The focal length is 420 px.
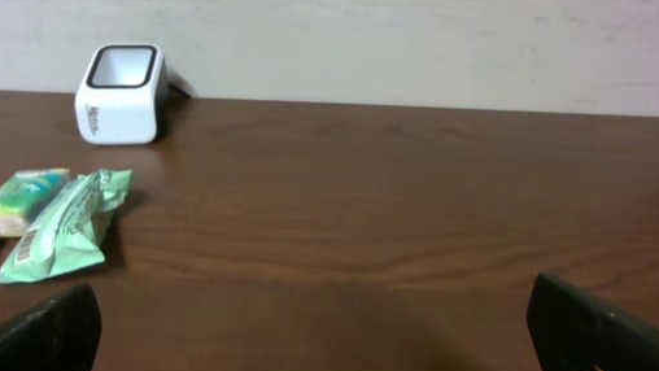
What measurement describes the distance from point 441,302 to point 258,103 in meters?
0.394

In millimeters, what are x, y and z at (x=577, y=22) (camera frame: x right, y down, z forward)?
(325, -213, 555)

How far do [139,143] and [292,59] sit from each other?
0.768 feet

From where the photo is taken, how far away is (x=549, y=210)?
415mm

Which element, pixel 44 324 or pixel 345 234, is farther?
pixel 345 234

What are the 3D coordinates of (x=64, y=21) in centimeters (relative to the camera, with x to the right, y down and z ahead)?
(-36.3, -22.5, 54.3)

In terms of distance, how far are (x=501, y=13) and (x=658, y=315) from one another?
0.392 m

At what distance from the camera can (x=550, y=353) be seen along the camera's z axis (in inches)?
3.64

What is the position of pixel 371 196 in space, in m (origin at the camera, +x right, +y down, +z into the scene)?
(0.041, 0.010, 0.420)

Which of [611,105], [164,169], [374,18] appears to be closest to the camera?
[164,169]

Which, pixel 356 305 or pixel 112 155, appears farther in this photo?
pixel 112 155

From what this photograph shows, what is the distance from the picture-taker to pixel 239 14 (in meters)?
0.542

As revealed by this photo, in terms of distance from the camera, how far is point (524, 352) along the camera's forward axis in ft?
0.927

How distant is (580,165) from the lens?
19.47 inches

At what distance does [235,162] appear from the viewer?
1.505 ft

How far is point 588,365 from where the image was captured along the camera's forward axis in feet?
0.271

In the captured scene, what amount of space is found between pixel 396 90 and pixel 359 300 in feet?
1.222

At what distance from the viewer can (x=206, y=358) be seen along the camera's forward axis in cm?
26.4

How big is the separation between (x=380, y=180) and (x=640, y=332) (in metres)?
0.371

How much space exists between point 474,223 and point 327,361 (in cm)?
19.7

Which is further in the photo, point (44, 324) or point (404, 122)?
point (404, 122)

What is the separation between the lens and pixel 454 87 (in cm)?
60.2

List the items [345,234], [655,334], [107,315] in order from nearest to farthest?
[655,334] → [107,315] → [345,234]
